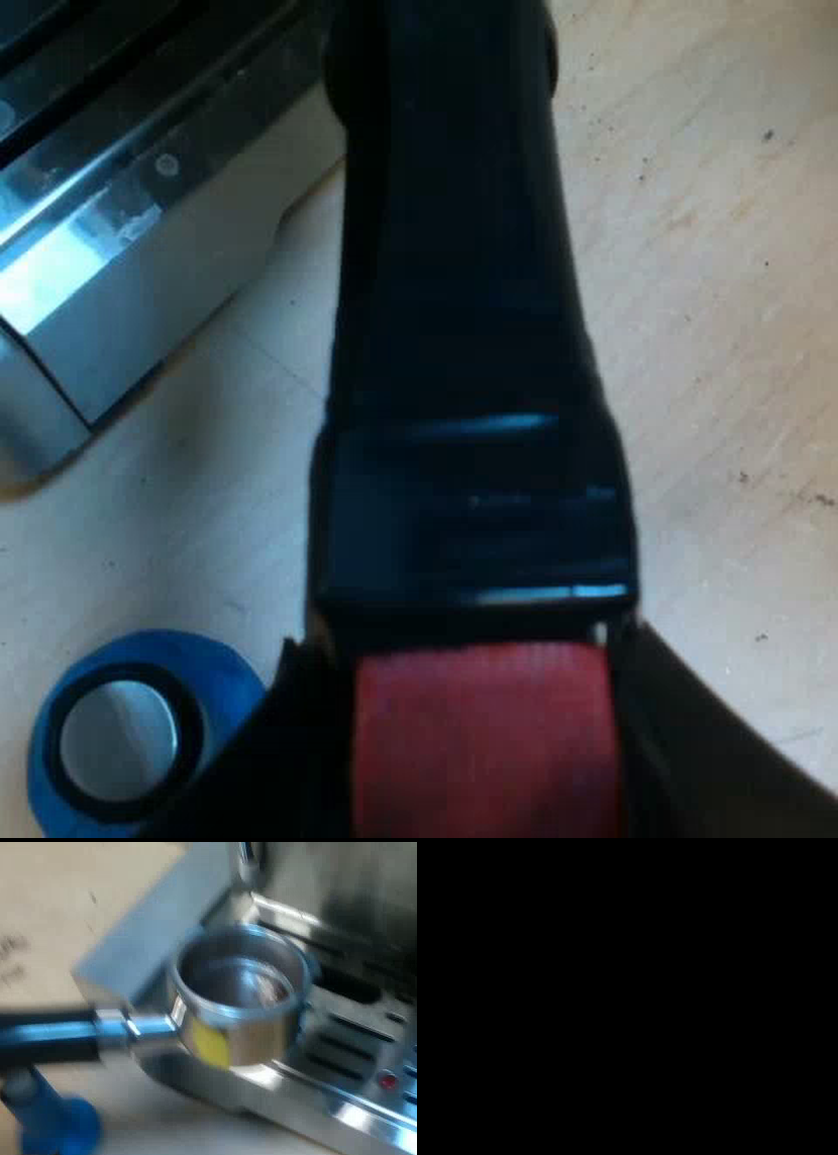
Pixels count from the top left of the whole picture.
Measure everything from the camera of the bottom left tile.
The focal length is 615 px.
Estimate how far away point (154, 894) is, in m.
0.45
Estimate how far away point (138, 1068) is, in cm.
42.8
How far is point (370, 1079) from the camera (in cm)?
35.2
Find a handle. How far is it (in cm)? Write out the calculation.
Location: (43, 1037)
Edges: (70, 1010), (72, 1062)
Apparent size = sqrt((72 - 70)^2 + (1062 - 1010)^2) = 52 px
True size ≈ 2.1 cm
Depth = focal length * true size / apparent size = 615 * 2.1 / 52 = 24.8 cm
